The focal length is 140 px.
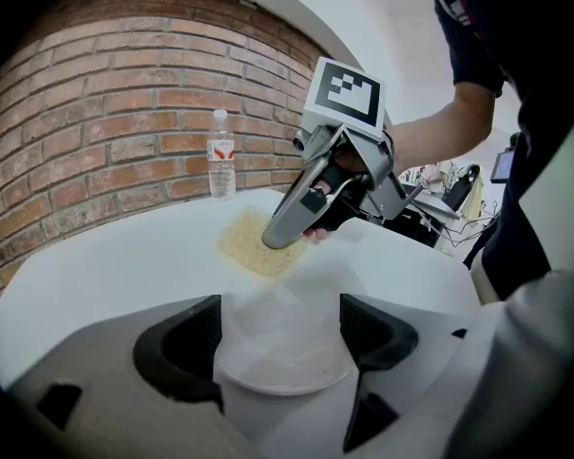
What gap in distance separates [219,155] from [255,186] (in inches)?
8.09

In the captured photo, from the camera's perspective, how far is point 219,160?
297mm

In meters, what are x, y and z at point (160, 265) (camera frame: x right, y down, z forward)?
(-0.154, 0.045, 0.137)

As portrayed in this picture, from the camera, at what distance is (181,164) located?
0.30m

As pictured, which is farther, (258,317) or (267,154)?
(267,154)

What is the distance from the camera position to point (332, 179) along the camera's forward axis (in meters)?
0.12

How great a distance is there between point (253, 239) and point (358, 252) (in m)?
0.15

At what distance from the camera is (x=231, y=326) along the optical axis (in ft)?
0.31

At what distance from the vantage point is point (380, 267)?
0.549ft

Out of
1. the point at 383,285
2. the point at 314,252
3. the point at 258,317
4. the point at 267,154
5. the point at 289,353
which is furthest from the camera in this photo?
the point at 267,154

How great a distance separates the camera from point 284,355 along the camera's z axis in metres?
0.08

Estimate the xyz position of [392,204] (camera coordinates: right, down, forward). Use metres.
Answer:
(0.109, -0.025, 0.129)

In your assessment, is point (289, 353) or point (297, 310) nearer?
point (289, 353)

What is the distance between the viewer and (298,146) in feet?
0.51

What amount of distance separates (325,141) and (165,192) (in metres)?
0.39

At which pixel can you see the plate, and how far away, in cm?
[283,351], 8.3 cm

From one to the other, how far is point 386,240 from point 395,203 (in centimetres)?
13.0

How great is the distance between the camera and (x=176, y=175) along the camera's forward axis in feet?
0.98
